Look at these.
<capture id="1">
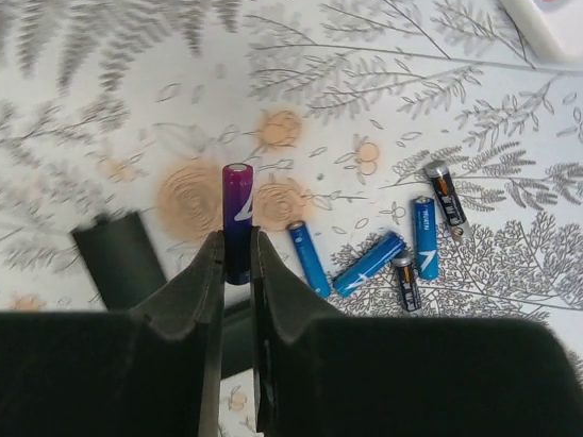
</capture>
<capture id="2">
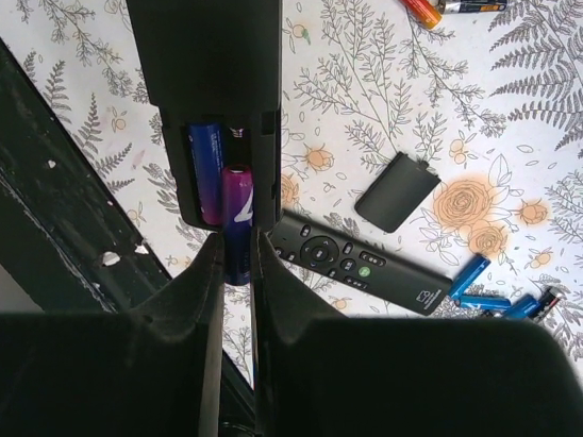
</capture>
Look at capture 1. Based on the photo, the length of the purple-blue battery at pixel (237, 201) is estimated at 4 centimeters.
